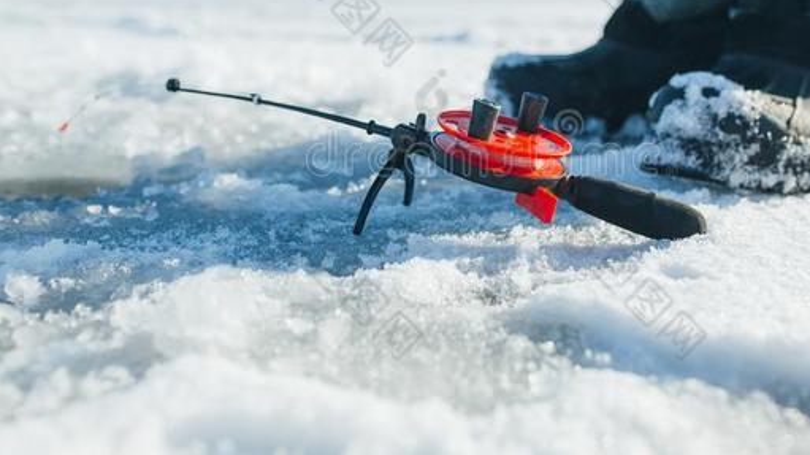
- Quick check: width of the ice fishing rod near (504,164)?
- about 2.4 inches
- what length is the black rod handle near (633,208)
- about 3.9 inches
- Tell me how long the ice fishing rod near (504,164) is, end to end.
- about 14.0 inches
